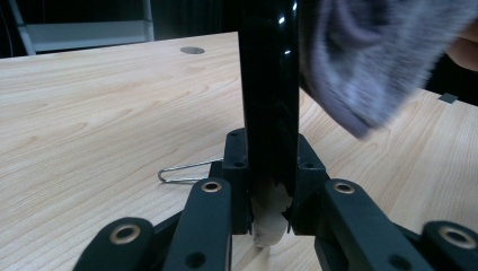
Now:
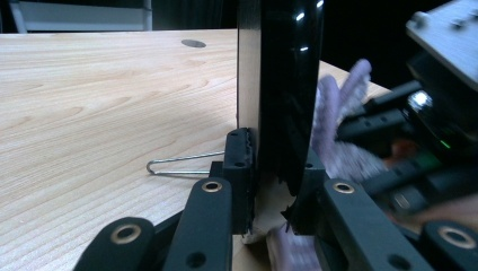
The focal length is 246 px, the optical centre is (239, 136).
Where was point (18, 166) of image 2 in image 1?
[27, 185]
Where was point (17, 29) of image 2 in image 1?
[26, 52]
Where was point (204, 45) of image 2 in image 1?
[203, 51]
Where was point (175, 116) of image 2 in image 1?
[176, 124]
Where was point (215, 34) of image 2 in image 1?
[214, 39]
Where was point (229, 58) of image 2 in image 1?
[228, 61]
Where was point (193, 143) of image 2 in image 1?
[195, 150]
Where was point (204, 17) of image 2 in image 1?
[204, 23]
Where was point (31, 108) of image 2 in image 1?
[37, 128]
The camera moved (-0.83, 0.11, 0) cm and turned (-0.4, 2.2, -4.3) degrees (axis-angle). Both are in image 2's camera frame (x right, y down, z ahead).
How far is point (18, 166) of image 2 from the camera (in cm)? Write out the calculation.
Match in image 1: (27, 185)
Lens distortion: small
With the camera's turn undone = (27, 185) rotated by (0.4, -2.2, 4.3) degrees = (7, 168)
Shift in x = 7 - 18 = -11 px
Pixels from centre = 7 - 239 = -232 px
Depth = (focal length · move right - pixels from centre · move ahead) / shift = (246 · (-0.83) - (-232) · 0) / (-11) = (-204.18 - 0) / (-11) = -204.18 / (-11) = 18.6 cm
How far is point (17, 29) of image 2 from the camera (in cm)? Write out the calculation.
Match in image 1: (26, 52)
Lens distortion: small
With the camera's turn undone = (26, 52) rotated by (0.4, -2.2, 4.3) degrees = (16, 30)
Shift in x = 16 - 17 = -1 px, too small to triangulate
Estimated depth ≈ 130.5 cm
